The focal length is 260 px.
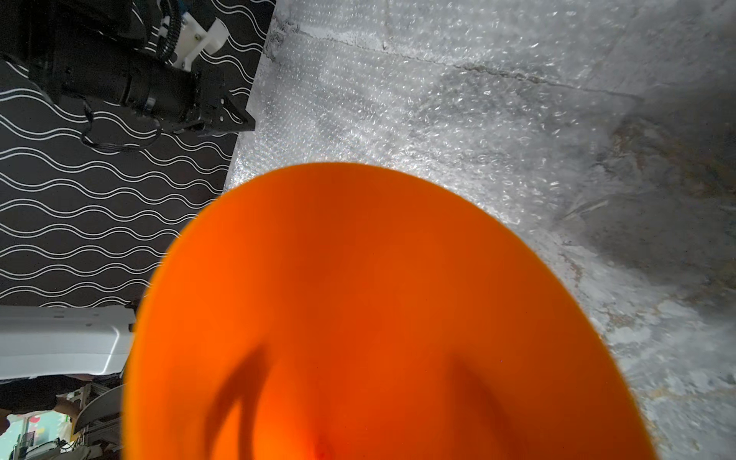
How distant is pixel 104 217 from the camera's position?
1.593 ft

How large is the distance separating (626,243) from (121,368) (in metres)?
0.482

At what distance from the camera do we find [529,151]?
6.91 inches

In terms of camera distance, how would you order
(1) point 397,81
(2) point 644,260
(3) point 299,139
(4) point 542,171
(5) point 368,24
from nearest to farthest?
(2) point 644,260
(4) point 542,171
(1) point 397,81
(5) point 368,24
(3) point 299,139

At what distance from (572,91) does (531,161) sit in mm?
44

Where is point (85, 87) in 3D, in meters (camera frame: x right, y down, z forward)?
(-0.263, -0.125, 0.247)

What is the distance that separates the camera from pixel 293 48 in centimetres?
38.5

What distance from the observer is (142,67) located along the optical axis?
0.269 meters

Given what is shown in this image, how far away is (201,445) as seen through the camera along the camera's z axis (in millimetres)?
64

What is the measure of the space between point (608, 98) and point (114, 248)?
743 mm

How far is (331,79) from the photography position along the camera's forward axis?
321mm

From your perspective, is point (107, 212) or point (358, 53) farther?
point (107, 212)

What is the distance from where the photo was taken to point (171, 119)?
30.6 centimetres

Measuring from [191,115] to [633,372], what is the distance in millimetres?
433

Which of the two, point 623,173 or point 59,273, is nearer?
point 623,173

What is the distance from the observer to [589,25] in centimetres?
15.9

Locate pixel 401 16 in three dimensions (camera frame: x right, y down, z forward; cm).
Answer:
(4.1, -19.5, 25.6)
